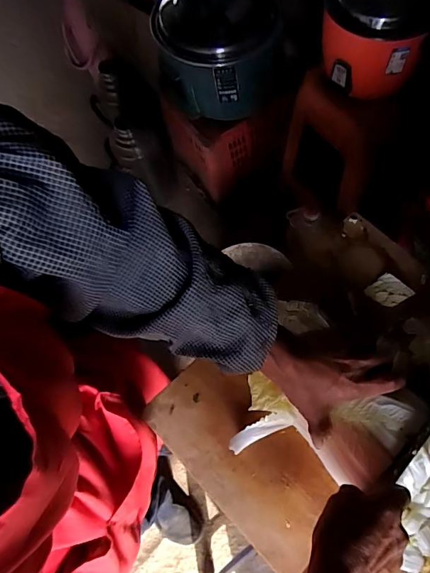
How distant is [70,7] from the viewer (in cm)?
159.7

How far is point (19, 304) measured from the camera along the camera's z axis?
25.9 cm

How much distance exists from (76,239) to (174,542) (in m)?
1.169

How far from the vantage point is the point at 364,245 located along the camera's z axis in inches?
21.02

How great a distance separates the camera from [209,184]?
5.042 feet

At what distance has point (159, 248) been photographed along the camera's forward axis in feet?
1.070

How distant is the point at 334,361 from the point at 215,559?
1011mm

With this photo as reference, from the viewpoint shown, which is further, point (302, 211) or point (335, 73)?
point (302, 211)

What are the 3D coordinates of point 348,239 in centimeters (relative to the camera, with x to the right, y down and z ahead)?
(19.2, -6.6, 54.4)

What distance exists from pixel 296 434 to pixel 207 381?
12.3cm

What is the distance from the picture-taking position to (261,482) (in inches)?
17.23

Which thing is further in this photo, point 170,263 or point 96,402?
point 96,402

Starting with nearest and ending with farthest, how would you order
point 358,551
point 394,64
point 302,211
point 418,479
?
point 358,551
point 418,479
point 394,64
point 302,211

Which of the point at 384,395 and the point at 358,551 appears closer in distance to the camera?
the point at 358,551

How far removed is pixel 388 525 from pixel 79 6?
1.815 m

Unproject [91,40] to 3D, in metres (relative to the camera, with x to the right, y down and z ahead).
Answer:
(-0.444, -0.919, 1.606)

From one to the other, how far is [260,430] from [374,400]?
5.30 inches

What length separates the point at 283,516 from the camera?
41.7cm

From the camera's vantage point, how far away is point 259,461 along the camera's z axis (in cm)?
44.6

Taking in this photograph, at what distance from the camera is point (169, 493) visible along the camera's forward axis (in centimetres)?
113.7

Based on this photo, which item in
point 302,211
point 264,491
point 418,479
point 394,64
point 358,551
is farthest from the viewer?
point 302,211

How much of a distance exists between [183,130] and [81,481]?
3.949ft

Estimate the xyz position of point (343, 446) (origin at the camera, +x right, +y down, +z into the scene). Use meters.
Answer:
(0.135, 0.167, 0.394)
